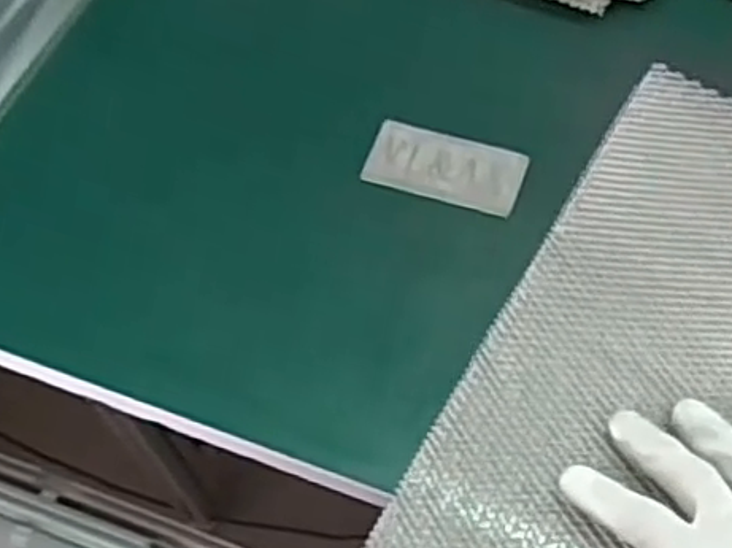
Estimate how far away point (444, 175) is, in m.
0.53
